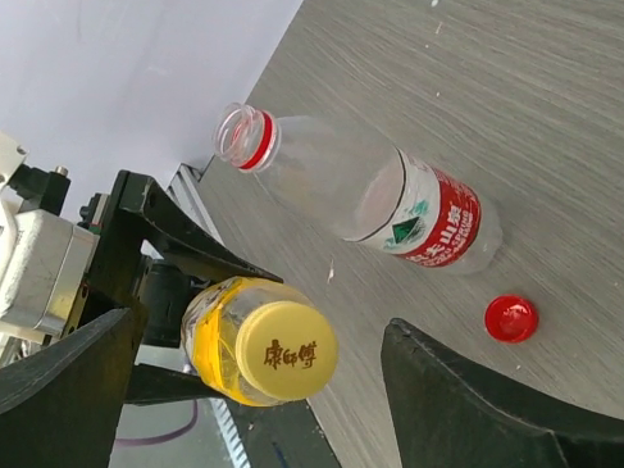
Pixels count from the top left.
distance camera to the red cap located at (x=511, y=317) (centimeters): 33.6
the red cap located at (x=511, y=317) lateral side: right
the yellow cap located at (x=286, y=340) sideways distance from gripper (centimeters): right 0.9
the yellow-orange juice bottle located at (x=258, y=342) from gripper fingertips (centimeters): 0.6
